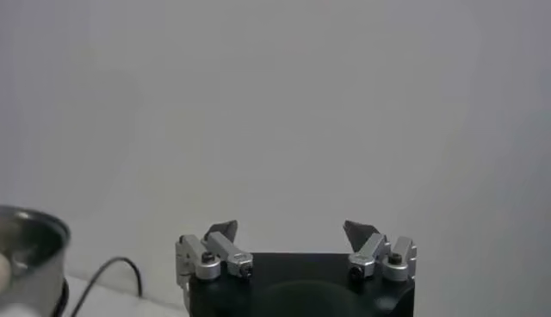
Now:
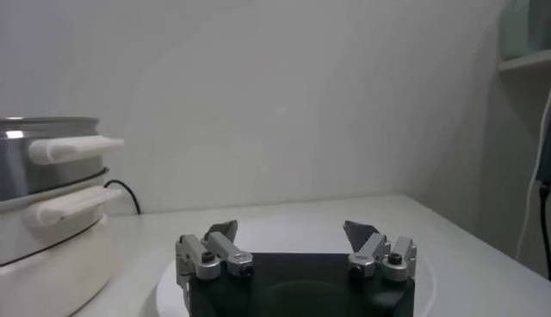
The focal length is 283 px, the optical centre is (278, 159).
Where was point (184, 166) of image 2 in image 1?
hidden
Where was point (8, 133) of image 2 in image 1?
out of view
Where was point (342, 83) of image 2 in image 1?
[443, 233]
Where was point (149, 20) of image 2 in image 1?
[207, 89]
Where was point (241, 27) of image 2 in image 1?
[315, 121]
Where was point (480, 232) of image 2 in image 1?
out of view
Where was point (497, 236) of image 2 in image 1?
out of view
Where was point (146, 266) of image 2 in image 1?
out of view
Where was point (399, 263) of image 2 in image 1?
on the gripper
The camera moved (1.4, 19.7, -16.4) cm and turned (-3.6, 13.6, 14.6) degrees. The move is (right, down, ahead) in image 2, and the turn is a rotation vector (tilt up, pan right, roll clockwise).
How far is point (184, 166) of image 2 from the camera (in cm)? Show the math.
Same point in image 1: hidden, so can't triangulate
Depth by eye ≈ 65.7 cm
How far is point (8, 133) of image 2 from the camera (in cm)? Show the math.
Same point in image 1: out of view, so can't triangulate
Depth by eye ≈ 25.5 cm
